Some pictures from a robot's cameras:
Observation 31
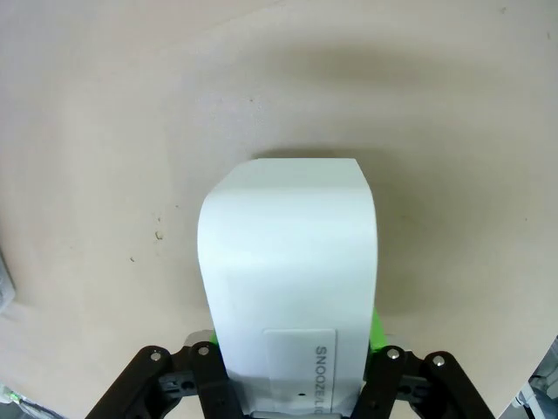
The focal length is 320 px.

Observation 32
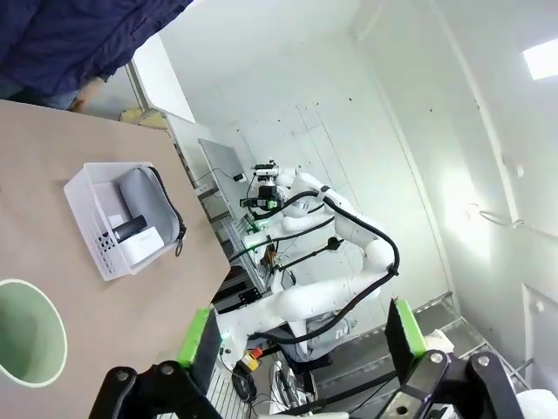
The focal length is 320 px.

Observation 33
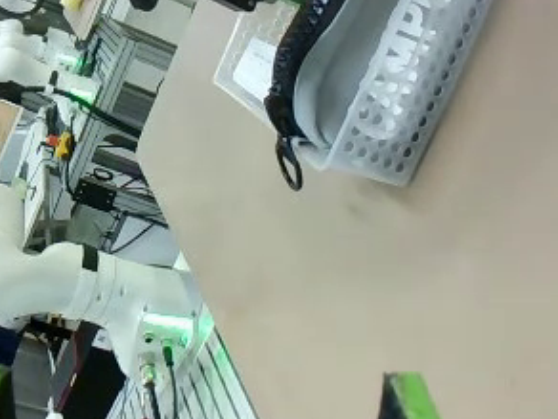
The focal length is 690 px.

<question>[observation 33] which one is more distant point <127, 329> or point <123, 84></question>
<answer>point <123, 84></answer>
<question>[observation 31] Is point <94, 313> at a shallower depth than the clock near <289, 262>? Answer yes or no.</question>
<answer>no</answer>
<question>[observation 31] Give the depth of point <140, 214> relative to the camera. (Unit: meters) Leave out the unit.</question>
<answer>0.152</answer>
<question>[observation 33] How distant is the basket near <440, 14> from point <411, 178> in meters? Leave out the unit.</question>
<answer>0.115</answer>
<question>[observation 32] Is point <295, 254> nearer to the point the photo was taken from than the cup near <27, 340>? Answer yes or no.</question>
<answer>no</answer>
